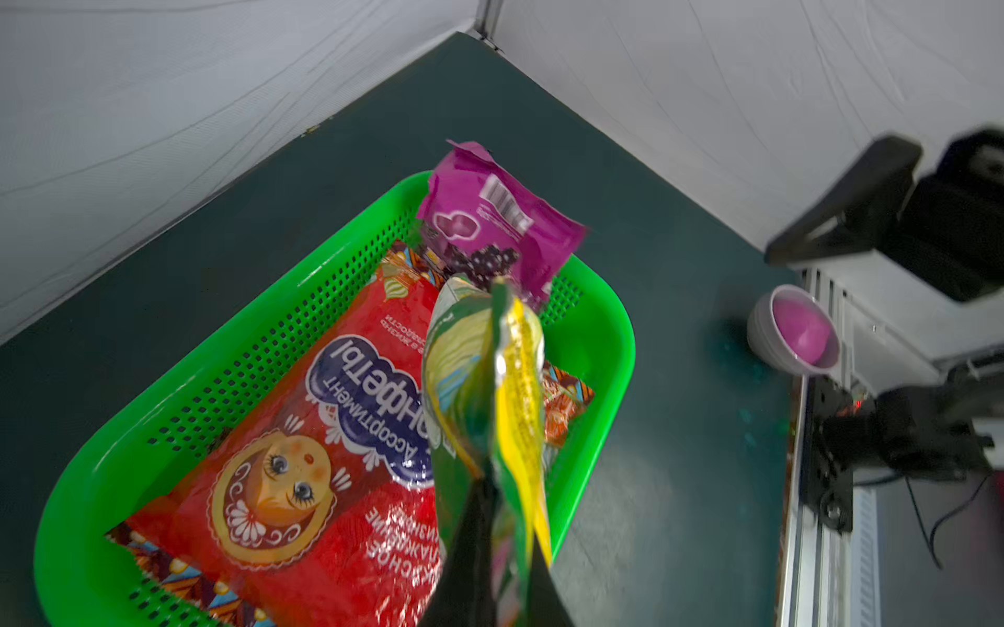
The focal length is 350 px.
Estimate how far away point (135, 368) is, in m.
0.287
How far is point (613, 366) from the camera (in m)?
0.320
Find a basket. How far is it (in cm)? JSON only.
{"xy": [151, 442], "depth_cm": 21.7}
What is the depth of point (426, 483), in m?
0.233
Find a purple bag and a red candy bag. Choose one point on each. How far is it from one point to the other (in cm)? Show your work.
Purple bag: pixel (493, 231), depth ~ 28.1 cm
Red candy bag: pixel (291, 536), depth ~ 20.4 cm
Gap in the image plane ~ 21.6 cm
Depth gap = 28.1 - 20.4 = 7.7 cm
Distance = sqrt(gap in the image plane**2 + depth gap**2) = sqrt(21.6**2 + 7.7**2) = 22.9 cm
